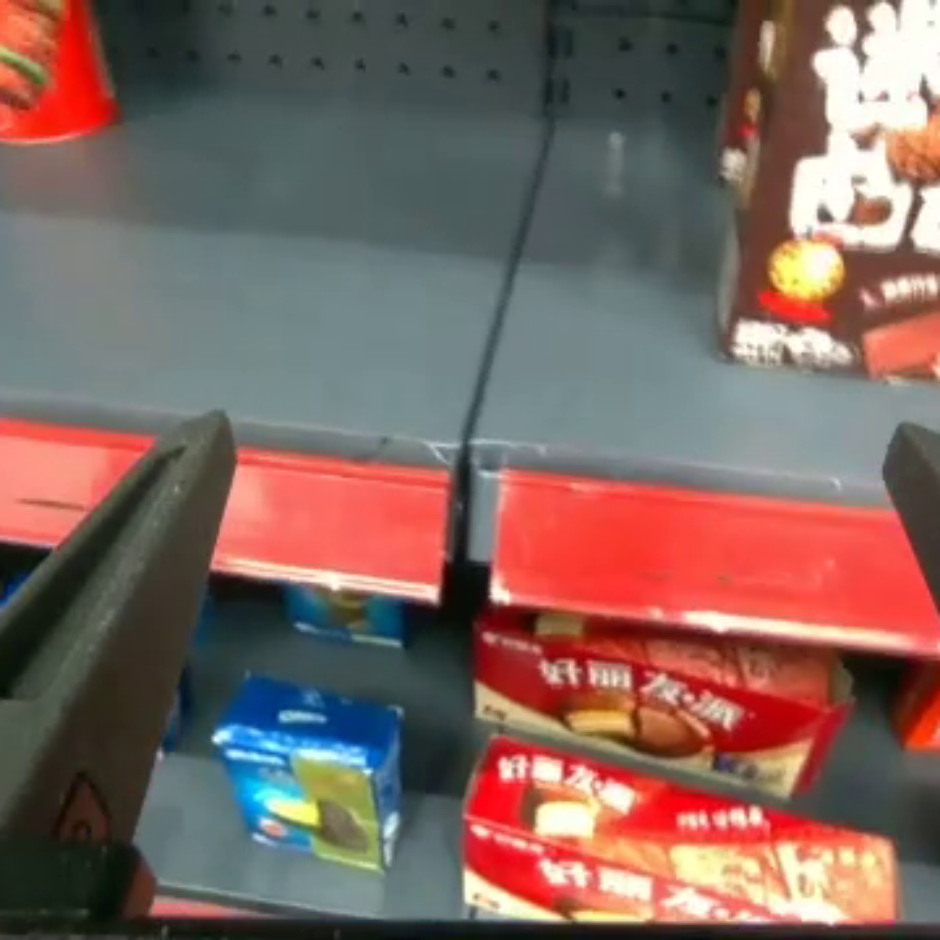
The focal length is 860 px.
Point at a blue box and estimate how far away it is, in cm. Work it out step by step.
Pixel: (343, 614)
Edge pixels: (288, 607), (404, 623)
Size in pixels = sqrt((404 - 288)^2 + (623 - 607)^2) = 117 px
True size: about 9.8 cm
Depth = focal length * true size / size in pixels = 860 * 9.8 / 117 = 72.0 cm
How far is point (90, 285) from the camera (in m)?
0.318
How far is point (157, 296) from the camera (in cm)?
31.6
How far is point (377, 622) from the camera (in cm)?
69.5
